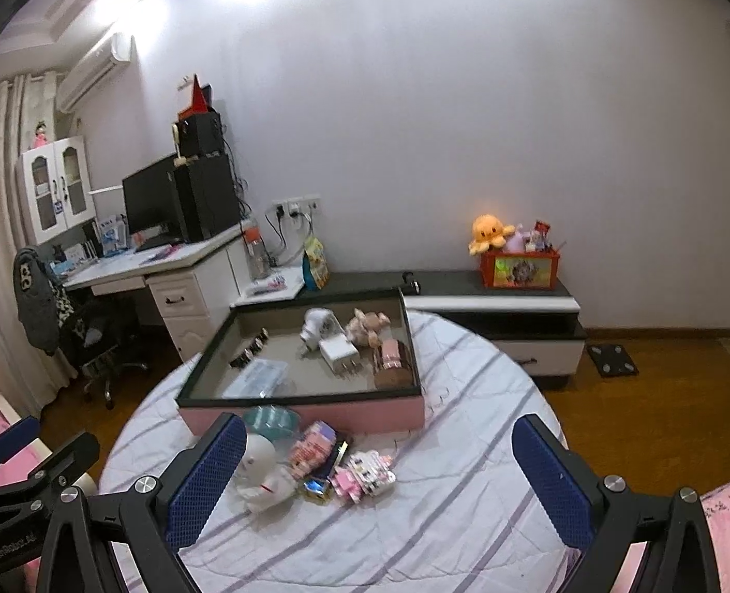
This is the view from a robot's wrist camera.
Query: How far is the spot at 143,544 from where the picture was taken? Round it.
Result: roughly 4 cm
Query: what is distance of the round striped table at pixel 409,515 to the camera
Round it.
Result: roughly 22 cm
Query: Farther one, the low cabinet at pixel 486,303 or the pink tray at pixel 306,412?
Result: the low cabinet
Query: What's the z-distance of the spot at 330,198 from the camera? Round it.
Result: roughly 145 cm
